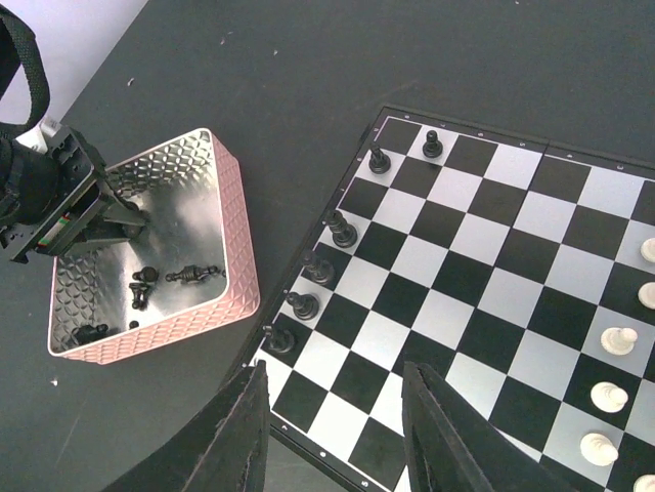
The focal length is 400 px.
For this image, determine the depth of the surface at (x=400, y=217). -> 30.7cm
Report the depth value at the surface at (x=343, y=299). -> 29.7cm
Tell me the distance from the viewpoint to the surface at (x=23, y=400). -> 37.3cm
How far into the scene is the surface at (x=250, y=312), counting from the camera? -> 33.0cm
How far is the surface at (x=564, y=263) located from the surface at (x=250, y=312)? -> 23.2cm
does the surface at (x=265, y=160) exceed 61cm in distance from the camera -> no
How far off is the surface at (x=645, y=246) from whoever took this picture? -> 24.5cm
